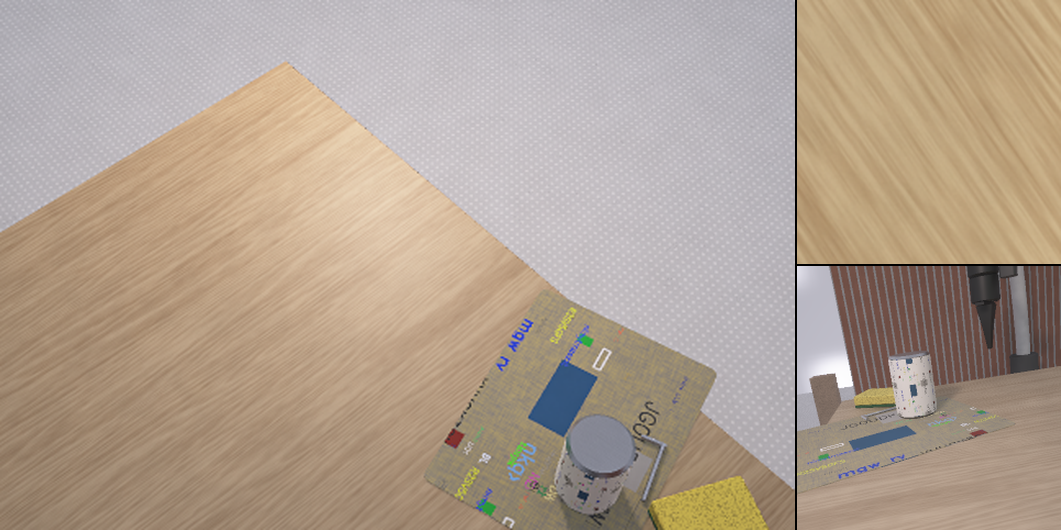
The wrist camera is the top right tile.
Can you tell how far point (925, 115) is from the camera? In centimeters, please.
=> 22 cm
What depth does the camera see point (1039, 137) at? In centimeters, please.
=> 23 cm
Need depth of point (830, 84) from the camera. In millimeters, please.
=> 222 mm
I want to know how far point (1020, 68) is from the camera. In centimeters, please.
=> 23 cm
